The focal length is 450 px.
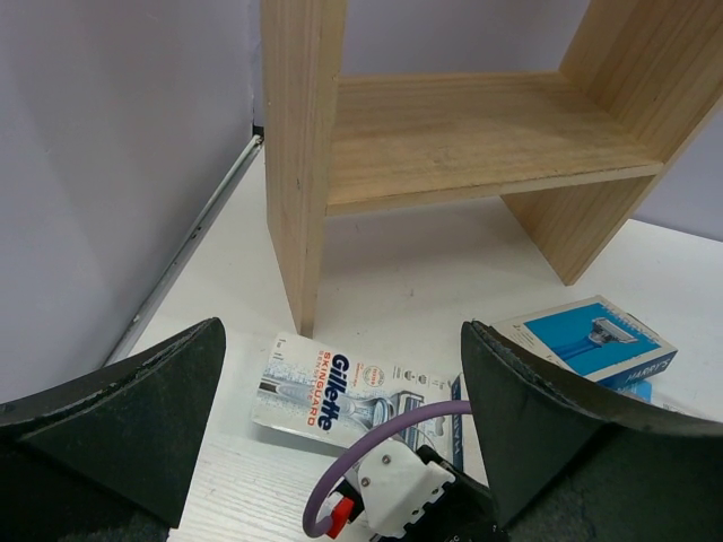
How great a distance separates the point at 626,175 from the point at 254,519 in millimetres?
496

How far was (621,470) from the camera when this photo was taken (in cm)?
5.9

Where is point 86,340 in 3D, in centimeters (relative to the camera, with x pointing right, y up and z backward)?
(-28.9, -6.8, -46.6)

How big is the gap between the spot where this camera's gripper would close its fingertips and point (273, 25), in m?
0.32

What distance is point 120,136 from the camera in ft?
1.41

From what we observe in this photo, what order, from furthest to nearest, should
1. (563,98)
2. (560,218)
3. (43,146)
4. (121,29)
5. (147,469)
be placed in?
(560,218) > (563,98) > (121,29) > (43,146) > (147,469)

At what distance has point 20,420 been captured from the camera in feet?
0.21

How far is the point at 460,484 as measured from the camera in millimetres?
303

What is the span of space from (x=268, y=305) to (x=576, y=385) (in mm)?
479

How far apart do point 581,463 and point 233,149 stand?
0.73 metres

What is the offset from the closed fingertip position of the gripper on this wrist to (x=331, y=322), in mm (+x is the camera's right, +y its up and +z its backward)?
(-28, -39, -389)

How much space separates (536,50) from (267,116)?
38.9 centimetres

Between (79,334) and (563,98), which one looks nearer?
(79,334)

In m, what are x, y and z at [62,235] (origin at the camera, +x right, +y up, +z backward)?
(-0.261, 0.036, -0.387)

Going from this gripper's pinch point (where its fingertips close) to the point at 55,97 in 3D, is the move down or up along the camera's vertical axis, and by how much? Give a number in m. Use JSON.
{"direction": "up", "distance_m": 0.155}

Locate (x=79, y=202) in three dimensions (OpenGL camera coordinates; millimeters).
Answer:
(-253, 67, -399)

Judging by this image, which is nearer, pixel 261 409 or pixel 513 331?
pixel 261 409

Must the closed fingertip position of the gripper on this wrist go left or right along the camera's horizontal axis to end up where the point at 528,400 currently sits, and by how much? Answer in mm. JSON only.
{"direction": "right", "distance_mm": 40}

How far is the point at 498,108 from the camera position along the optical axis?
0.49 meters

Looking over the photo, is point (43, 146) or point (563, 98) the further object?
point (563, 98)

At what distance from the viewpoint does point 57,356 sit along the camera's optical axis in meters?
0.42

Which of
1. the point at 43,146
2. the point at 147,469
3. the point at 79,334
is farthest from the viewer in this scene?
the point at 79,334

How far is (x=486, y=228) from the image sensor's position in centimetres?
68.1

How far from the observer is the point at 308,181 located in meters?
0.34

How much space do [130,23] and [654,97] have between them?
0.52 m

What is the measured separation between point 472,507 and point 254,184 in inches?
21.04

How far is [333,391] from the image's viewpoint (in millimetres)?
459
